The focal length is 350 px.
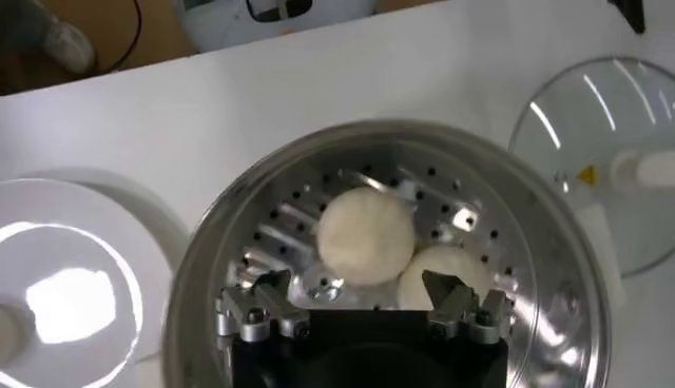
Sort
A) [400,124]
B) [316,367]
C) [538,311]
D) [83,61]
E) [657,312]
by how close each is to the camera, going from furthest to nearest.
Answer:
[83,61], [657,312], [538,311], [400,124], [316,367]

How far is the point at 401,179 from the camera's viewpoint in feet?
0.95

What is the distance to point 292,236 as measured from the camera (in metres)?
0.29

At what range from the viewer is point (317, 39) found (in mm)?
434

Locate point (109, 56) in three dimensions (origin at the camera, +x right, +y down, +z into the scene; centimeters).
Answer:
(-77.6, -47.3, 115.8)

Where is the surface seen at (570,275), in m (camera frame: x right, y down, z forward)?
(0.167, 0.057, 0.254)

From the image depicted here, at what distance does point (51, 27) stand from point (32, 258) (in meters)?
1.05

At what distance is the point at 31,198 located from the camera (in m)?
0.40

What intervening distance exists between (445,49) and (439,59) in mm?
16

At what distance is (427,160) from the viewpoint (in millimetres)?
289

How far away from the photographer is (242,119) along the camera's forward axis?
1.412 ft

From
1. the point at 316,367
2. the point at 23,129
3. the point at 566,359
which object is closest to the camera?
the point at 316,367

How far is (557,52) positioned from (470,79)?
126 mm

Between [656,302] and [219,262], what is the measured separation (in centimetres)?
58.8

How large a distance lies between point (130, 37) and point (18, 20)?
0.908 feet

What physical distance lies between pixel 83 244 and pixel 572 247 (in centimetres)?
50.1

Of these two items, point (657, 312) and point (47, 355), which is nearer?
point (47, 355)

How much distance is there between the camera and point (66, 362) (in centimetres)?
42.4

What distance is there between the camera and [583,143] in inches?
18.45

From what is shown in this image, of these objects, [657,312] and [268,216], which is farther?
[657,312]

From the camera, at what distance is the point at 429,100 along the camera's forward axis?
45.0cm

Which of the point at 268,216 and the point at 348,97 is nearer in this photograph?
the point at 268,216

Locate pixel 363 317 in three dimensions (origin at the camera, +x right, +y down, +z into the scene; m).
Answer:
(0.010, 0.055, 0.161)
